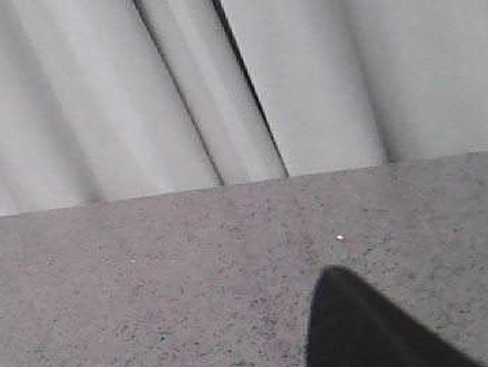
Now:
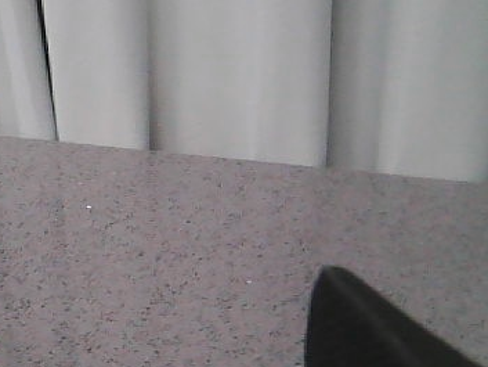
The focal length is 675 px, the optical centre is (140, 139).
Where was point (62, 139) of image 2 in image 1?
[293, 174]
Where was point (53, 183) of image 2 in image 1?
[296, 220]
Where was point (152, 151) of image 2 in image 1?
[393, 164]
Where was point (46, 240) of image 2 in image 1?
[305, 279]
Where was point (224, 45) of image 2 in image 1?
[443, 32]
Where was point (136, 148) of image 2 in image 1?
[373, 165]
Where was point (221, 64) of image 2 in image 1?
[445, 53]
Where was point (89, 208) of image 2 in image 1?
[340, 238]
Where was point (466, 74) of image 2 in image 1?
out of view
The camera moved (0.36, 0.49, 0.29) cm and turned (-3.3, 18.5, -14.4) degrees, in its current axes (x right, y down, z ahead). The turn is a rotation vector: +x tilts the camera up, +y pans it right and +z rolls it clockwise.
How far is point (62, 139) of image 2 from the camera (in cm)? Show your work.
Match in image 1: (293, 174)
Lens distortion: small
Without the rotation = (293, 174) rotated by (3.3, -18.5, 14.4) degrees = (66, 144)
Shift in y = 144 - 139 = 5 px, too small to triangulate
Estimated depth ≈ 68.0 cm
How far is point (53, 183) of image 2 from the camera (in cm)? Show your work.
Match in image 1: (296, 220)
Lens distortion: small
Without the rotation = (296, 220) rotated by (3.3, -18.5, 14.4) degrees = (58, 188)
Shift in x = 58 - 53 = 5 px, too small to triangulate
Estimated depth ≈ 60.8 cm
